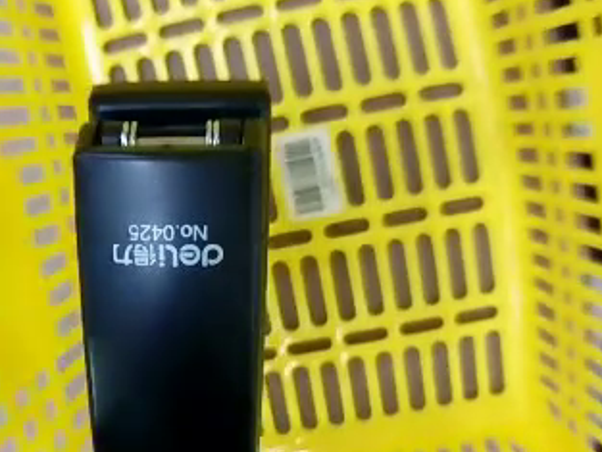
Say which is more distant from the camera: the spot at (60,410) or the yellow basket at (468,295).
A. the spot at (60,410) B. the yellow basket at (468,295)
B

what is distance of the barcode sticker at (302,172) to the camera
A. 0.070 metres B. 0.322 metres C. 0.151 metres D. 0.688 metres
B

Depth reading at the spot at (212,218)?
A. 0.102 metres B. 0.169 metres C. 0.278 metres
A

